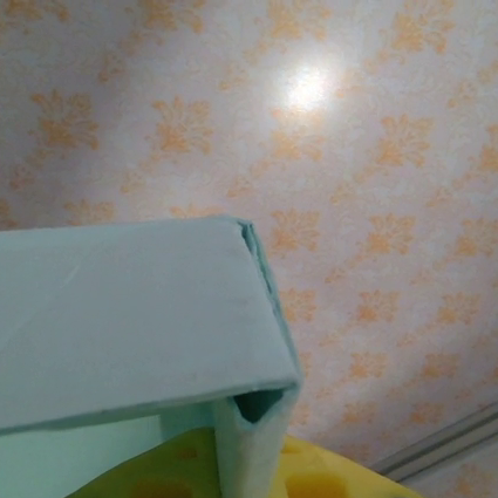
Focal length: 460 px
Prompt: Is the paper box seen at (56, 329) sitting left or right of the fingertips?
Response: left

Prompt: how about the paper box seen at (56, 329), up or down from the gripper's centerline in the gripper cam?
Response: up

